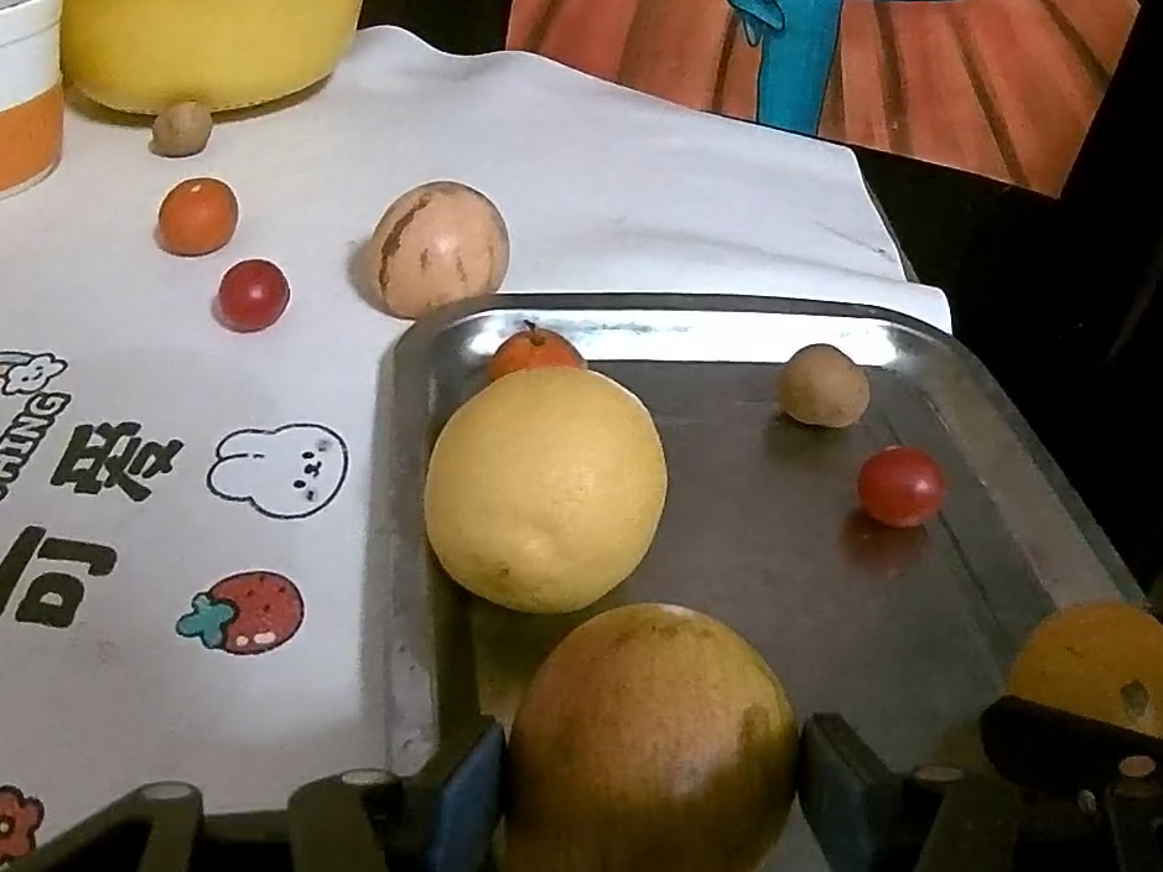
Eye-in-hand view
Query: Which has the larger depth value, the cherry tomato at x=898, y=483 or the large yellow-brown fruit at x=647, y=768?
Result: cherry tomato
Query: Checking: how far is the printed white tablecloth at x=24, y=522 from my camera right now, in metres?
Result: 0.206
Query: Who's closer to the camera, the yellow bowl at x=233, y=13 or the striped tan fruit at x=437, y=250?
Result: striped tan fruit
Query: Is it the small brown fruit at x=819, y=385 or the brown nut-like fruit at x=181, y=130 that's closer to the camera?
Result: small brown fruit
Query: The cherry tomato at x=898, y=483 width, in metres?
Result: 0.026
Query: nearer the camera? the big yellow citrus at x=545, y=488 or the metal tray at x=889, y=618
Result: big yellow citrus
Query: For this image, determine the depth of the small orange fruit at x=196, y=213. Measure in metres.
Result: 0.304
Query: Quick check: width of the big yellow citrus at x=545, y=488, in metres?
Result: 0.054
